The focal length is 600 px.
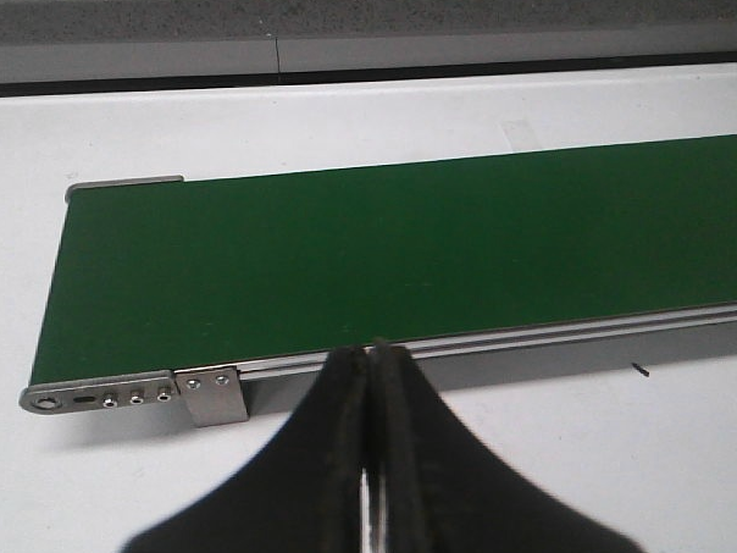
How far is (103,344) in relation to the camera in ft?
1.114

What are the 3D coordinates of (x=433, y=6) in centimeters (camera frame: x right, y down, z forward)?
(6.0, -24.9, 54.4)

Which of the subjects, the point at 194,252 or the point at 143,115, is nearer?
the point at 194,252

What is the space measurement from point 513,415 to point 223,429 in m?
0.187

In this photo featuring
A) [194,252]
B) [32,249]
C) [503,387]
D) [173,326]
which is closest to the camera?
[173,326]

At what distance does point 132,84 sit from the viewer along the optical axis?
585mm

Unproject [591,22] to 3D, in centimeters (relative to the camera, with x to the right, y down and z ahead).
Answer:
(22.0, -25.1, 58.5)

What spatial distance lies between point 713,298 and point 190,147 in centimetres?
42.9

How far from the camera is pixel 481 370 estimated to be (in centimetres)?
41.7

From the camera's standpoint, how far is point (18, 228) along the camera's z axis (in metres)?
0.474

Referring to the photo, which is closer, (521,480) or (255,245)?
(521,480)

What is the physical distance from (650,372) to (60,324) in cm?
38.1

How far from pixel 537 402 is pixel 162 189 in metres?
0.292

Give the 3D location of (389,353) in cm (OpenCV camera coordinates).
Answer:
(0.4, 1.4, 11.0)

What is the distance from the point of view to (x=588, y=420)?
15.64 inches

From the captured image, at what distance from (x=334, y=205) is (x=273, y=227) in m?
0.045

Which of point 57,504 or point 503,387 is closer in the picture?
point 57,504

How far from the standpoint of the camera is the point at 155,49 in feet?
1.818

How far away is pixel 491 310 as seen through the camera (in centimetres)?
36.3

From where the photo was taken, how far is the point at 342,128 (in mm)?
562

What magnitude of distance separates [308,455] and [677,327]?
368 mm

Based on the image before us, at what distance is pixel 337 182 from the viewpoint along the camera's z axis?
424 mm

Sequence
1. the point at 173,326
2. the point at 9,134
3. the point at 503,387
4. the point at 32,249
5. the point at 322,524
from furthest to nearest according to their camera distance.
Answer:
the point at 9,134, the point at 32,249, the point at 503,387, the point at 173,326, the point at 322,524
